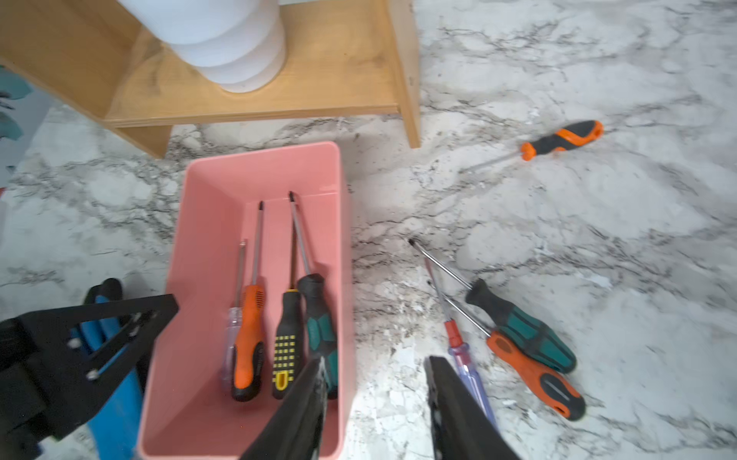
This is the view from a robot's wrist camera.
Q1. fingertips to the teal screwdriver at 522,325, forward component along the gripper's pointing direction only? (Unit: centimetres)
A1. 10.6 centimetres

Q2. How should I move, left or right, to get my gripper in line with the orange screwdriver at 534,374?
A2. Right

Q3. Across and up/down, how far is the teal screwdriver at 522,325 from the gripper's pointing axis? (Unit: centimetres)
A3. Right 13.3 centimetres and down 8.4 centimetres

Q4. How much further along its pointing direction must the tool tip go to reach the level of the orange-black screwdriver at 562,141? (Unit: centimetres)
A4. 22.6 centimetres

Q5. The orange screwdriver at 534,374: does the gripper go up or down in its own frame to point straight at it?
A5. Down

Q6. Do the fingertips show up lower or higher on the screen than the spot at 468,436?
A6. Higher

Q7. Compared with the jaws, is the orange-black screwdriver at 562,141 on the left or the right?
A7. Right

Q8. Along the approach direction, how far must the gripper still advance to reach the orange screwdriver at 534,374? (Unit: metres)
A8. 0.082 metres

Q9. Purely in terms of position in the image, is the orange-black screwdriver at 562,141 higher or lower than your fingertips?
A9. Higher

